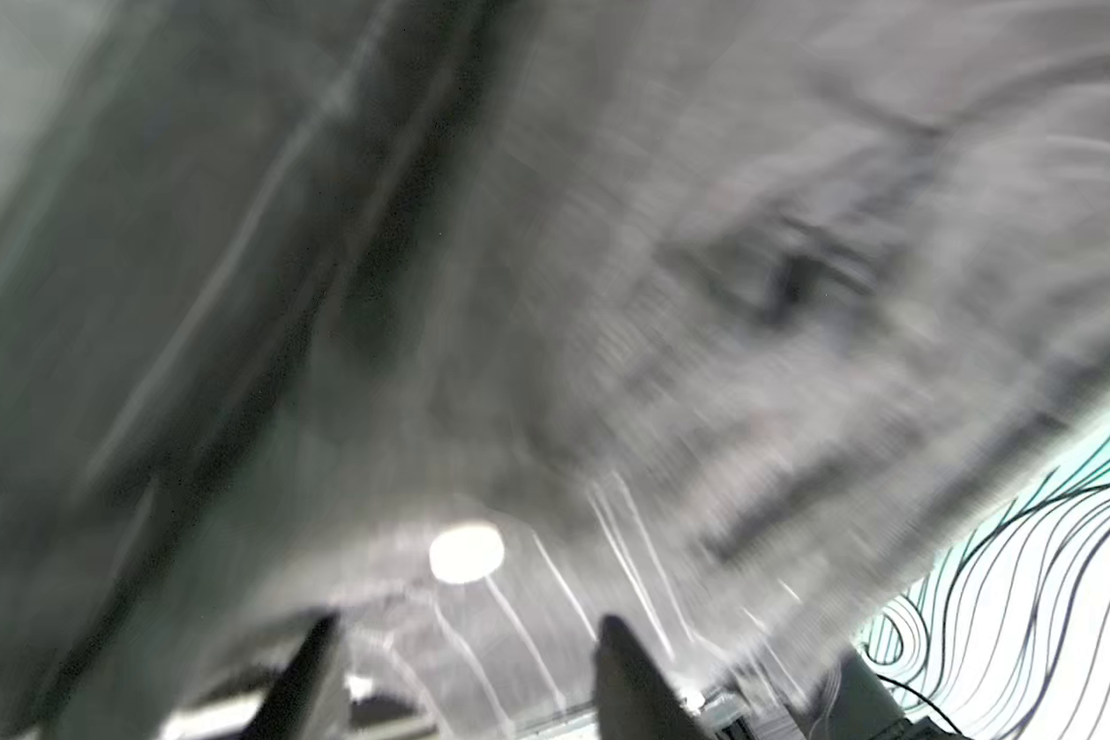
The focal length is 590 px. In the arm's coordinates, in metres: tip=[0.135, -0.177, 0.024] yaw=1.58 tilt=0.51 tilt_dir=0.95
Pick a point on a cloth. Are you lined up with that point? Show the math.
Cloth: pixel (873, 117)
Spot straight below the gripper: (441, 587)
Offset right in the picture ≈ 0.058 m
Offset up in the picture ≈ 0.068 m
Picture right, in the arm's axes = (cos(yaw), sin(yaw)) = (cos(1.58), sin(1.58)) = (-0.009, 1.000)
Picture up, in the arm's axes = (-sin(yaw), cos(yaw)) = (-1.000, -0.009)
Move = offset right · picture right + offset up · picture up = 0.058 · (-0.009, 1.000) + 0.068 · (-1.000, -0.009) = (-0.069, 0.057) m
Target = tip + move = (0.135, -0.177) + (-0.069, 0.057) = (0.066, -0.120) m
Length of the move = √((-0.069)² + 0.057²) = 0.089 m
Lined up (within 0.02 m)? 0.089 ≥ 0.02, so no
